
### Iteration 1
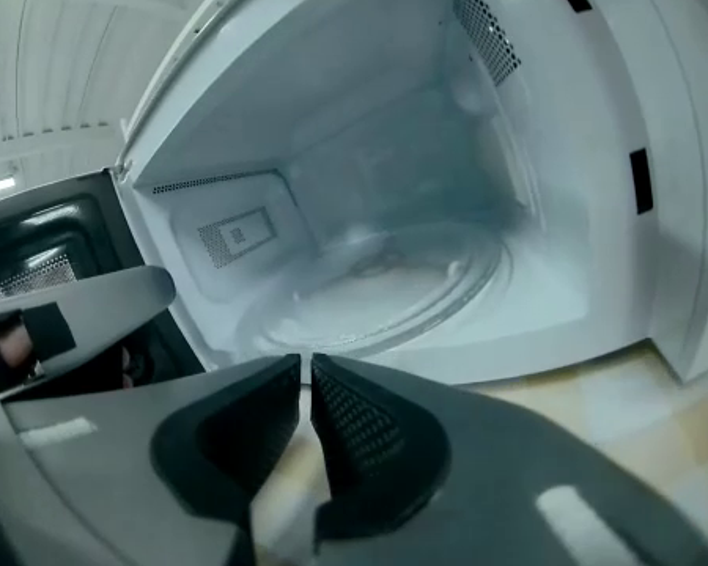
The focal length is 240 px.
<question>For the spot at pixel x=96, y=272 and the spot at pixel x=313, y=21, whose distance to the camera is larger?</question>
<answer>The spot at pixel x=96, y=272.</answer>
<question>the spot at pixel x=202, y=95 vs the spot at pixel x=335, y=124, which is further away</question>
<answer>The spot at pixel x=335, y=124.</answer>
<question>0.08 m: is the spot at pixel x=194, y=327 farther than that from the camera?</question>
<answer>Yes.</answer>

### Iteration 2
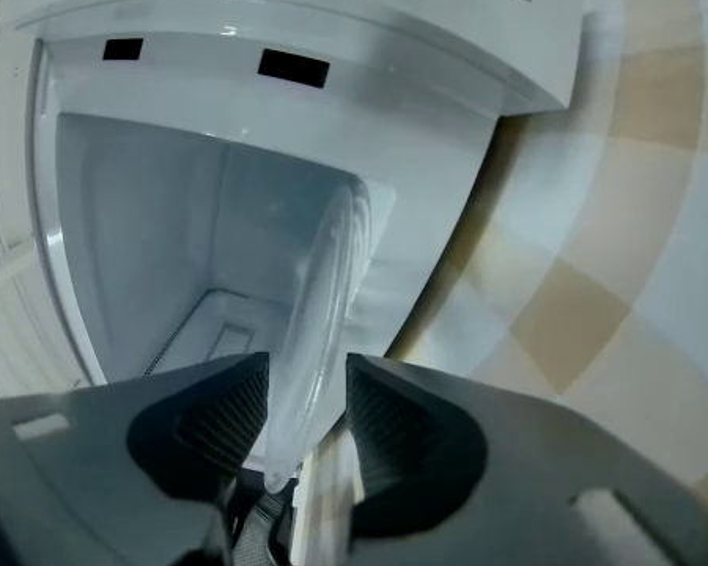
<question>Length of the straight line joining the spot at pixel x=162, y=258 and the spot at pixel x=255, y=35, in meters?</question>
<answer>0.266 m.</answer>
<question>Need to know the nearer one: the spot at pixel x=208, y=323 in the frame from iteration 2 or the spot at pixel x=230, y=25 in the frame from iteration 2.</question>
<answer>The spot at pixel x=230, y=25 in the frame from iteration 2.</answer>

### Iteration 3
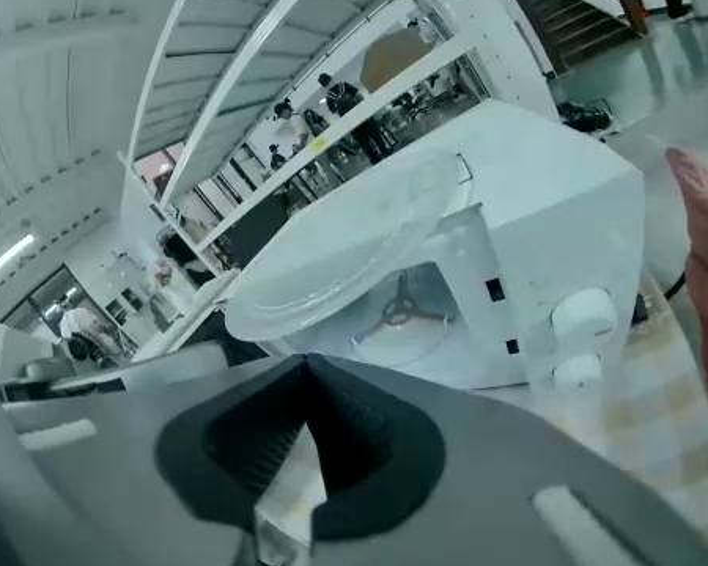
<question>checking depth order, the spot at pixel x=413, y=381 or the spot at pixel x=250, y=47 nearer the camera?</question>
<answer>The spot at pixel x=413, y=381.</answer>
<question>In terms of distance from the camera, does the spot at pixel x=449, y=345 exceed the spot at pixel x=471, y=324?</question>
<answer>Yes.</answer>
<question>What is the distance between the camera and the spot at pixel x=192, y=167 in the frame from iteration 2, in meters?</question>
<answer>0.227 m.</answer>
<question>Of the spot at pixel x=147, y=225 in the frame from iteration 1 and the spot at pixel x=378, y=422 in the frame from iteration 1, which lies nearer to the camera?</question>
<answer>The spot at pixel x=378, y=422 in the frame from iteration 1.</answer>
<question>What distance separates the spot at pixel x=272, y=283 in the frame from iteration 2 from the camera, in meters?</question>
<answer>0.392 m.</answer>
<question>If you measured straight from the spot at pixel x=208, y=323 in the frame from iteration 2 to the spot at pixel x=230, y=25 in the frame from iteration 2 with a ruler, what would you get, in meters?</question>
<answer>0.368 m.</answer>
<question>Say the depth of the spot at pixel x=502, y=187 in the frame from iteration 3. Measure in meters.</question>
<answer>0.119 m.</answer>
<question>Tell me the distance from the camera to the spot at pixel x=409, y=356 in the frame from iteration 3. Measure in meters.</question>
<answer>0.337 m.</answer>
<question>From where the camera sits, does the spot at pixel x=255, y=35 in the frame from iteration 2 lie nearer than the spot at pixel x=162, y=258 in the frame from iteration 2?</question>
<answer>Yes.</answer>
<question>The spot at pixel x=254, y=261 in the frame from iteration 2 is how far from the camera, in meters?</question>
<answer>0.364 m.</answer>
